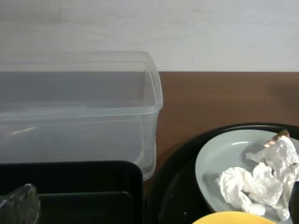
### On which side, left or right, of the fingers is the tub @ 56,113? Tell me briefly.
I'd say left.

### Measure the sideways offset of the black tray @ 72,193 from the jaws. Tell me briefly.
4.3 in to the left or so.

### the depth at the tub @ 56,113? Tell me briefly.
Its depth is about 10.2 in.

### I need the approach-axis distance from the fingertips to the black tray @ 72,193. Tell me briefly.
Looks like 6.0 in.

